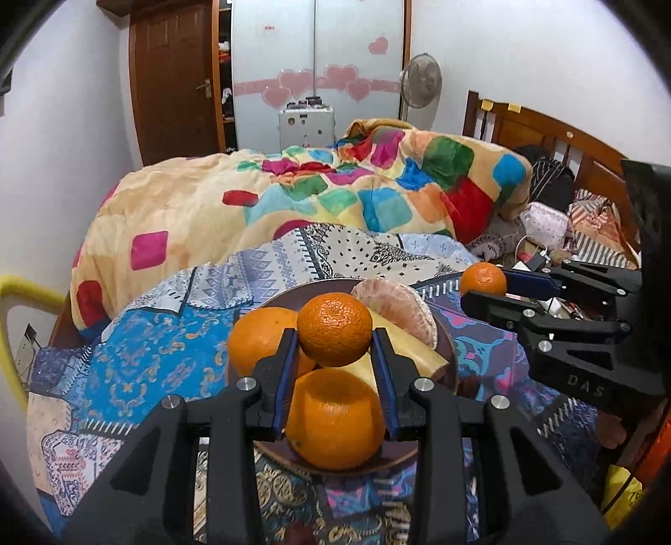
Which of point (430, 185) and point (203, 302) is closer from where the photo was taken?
point (203, 302)

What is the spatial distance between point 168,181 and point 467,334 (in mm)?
745

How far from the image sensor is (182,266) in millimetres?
403

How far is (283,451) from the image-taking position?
5.60 inches

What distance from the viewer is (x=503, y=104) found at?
3.304 ft

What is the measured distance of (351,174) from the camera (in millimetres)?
685

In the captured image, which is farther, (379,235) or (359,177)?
(359,177)

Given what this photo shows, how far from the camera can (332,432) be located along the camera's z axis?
0.374ft

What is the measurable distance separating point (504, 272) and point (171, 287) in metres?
0.429

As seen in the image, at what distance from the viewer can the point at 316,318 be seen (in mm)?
113

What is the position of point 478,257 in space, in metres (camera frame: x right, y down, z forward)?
(0.380, -0.035, 0.616)

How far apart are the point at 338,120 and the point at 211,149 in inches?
49.25

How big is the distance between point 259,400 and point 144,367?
22.1 centimetres

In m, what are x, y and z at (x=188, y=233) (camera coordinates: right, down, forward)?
(-0.286, -0.071, 0.436)

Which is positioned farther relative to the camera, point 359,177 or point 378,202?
point 359,177

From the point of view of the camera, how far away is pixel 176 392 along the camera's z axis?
185 mm

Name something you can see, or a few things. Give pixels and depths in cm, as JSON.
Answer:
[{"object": "small mandarin", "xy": [334, 329], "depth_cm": 11.0}, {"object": "brown plate", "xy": [448, 378], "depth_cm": 18.4}, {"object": "colourful quilt", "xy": [336, 193], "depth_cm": 57.2}, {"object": "patterned cloth", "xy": [139, 369], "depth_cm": 19.5}]

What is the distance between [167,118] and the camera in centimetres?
172.2
